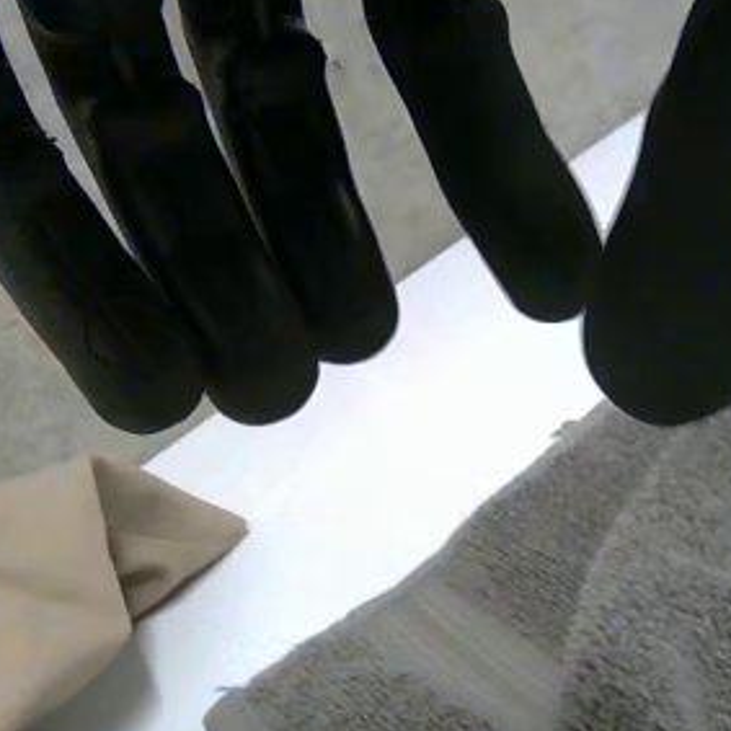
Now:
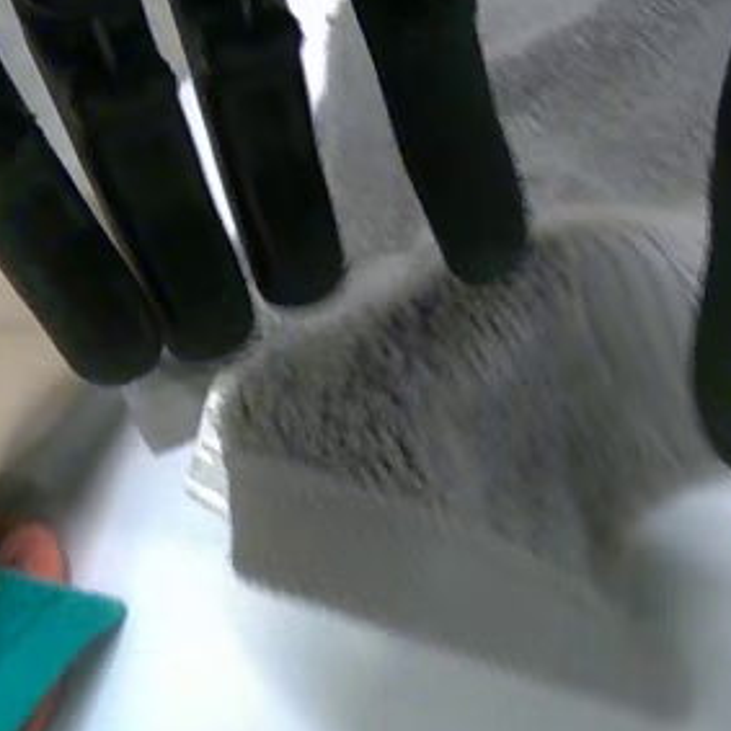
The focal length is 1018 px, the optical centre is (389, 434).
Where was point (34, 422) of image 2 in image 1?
[62, 695]
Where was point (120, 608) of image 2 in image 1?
out of view
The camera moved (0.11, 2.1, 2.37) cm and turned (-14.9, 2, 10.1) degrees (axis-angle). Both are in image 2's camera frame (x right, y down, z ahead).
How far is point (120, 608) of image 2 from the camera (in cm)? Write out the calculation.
Same point in image 1: out of view, so can't triangulate
Depth by eye ≈ 30.5 cm
